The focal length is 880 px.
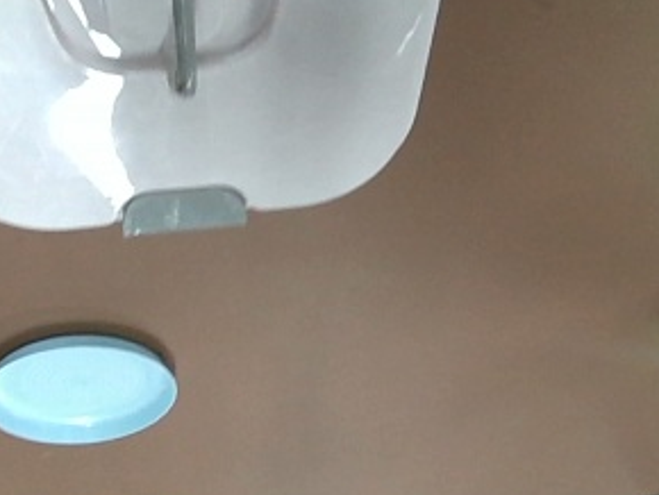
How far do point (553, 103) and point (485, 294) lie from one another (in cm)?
25.0

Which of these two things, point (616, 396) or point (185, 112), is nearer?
point (185, 112)

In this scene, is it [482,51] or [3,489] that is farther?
[3,489]

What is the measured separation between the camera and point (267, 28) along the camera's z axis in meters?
0.381

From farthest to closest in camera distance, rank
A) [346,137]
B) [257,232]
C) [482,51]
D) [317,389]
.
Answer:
[317,389]
[257,232]
[482,51]
[346,137]

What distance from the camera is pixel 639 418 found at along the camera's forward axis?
1199 millimetres

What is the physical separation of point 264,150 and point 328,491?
850 mm

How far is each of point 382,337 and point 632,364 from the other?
353 mm

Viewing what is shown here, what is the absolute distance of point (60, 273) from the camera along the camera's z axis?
0.724m

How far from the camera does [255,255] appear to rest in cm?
75.7

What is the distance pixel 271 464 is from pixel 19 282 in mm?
481

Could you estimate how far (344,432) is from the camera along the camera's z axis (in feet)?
3.488

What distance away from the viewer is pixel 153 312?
0.792 meters

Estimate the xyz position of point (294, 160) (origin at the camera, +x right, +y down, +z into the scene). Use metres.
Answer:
(-0.018, -0.044, 0.447)

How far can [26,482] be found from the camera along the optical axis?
3.321 feet

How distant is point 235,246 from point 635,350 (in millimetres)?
540

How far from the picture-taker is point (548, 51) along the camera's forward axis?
2.078 ft

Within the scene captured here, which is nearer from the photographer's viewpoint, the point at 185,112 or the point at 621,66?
the point at 185,112

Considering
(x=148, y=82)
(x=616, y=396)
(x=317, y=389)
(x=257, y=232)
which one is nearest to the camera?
(x=148, y=82)

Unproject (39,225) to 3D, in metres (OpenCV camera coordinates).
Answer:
(-0.149, -0.011, 0.449)

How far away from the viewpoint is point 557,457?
1.251m

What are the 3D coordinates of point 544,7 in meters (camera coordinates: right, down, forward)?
(0.144, -0.162, 0.601)

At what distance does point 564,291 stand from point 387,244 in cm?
22.7
